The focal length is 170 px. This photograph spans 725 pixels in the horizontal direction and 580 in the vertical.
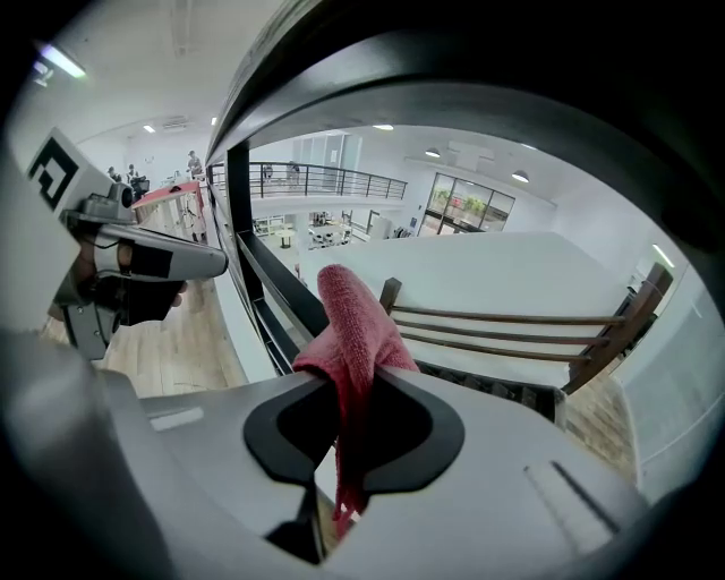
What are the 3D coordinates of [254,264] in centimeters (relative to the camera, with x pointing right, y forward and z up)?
(-16.0, 22.9, 2.8)

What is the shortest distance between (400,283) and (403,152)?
647.5cm

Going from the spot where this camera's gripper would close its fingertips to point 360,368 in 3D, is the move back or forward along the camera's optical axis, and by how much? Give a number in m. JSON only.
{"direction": "back", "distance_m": 0.019}

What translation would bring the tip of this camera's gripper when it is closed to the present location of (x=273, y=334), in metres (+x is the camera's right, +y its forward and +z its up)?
(-0.170, 0.205, -0.050)

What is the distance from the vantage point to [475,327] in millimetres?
1285

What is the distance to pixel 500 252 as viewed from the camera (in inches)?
40.47

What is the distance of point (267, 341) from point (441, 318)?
1483 mm

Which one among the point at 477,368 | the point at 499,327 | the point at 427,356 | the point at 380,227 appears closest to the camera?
the point at 499,327

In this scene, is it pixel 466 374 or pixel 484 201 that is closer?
pixel 466 374

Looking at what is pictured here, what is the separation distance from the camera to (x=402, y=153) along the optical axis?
5.573 metres

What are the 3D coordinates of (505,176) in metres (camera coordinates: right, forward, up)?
(4.390, 3.770, 3.272)

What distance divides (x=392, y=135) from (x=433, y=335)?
634.5 cm

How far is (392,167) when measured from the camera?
18.748 feet

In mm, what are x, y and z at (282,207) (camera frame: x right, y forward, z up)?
(-1957, 3794, 1857)

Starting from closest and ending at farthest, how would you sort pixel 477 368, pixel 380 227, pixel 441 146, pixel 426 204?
pixel 477 368, pixel 441 146, pixel 426 204, pixel 380 227

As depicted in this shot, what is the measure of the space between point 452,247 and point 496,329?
763 mm

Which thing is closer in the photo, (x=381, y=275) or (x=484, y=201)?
(x=381, y=275)

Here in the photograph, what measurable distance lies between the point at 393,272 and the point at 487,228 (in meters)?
5.865

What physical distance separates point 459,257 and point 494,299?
43.4 cm

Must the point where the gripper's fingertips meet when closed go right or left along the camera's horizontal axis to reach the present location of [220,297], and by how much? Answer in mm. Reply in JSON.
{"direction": "left", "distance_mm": 945}

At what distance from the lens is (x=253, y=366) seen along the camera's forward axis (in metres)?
0.669

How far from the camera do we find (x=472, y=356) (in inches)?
52.46

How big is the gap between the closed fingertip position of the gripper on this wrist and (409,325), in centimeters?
179.9

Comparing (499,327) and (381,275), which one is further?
(381,275)

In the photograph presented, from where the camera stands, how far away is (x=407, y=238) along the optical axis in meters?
1.566

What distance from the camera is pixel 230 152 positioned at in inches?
7.21

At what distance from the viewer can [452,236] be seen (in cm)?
125.9
